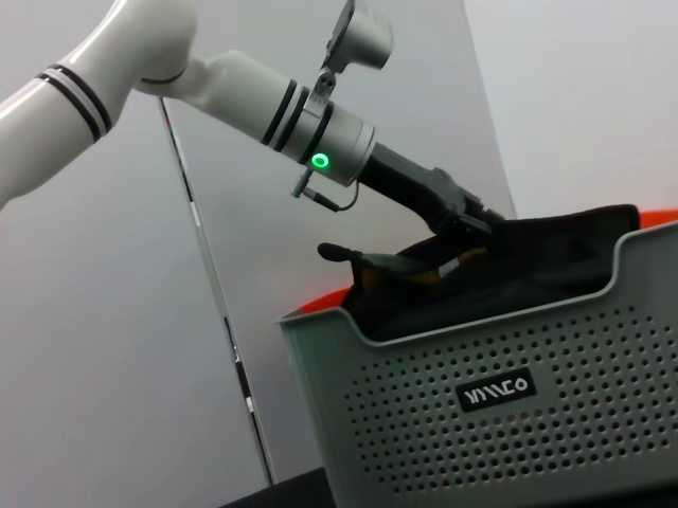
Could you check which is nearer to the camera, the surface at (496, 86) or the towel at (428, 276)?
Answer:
The towel at (428, 276), by the look of it.
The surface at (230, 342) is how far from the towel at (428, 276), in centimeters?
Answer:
approx 26.8 centimeters
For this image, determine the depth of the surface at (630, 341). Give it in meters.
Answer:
Estimated at 0.474 meters.
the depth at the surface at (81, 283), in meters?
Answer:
The surface at (81, 283) sits about 0.673 meters away.
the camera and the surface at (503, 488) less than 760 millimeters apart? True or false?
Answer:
True.
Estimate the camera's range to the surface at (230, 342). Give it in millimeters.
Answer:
The camera is 713 millimeters from the surface at (230, 342).
